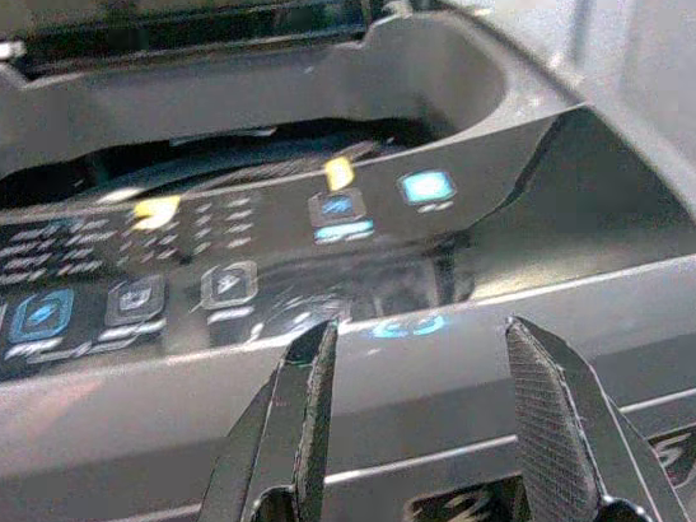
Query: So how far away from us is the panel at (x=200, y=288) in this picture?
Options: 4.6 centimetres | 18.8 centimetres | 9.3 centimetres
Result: 18.8 centimetres
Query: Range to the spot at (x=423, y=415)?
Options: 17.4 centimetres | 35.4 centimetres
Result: 17.4 centimetres
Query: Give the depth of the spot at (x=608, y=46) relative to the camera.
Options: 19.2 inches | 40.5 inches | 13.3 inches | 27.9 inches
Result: 27.9 inches
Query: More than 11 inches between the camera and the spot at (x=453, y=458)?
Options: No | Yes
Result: No
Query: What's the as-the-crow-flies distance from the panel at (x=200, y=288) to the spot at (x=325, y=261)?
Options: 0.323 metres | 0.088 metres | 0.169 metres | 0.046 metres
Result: 0.046 metres
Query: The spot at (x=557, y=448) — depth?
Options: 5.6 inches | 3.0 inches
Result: 3.0 inches
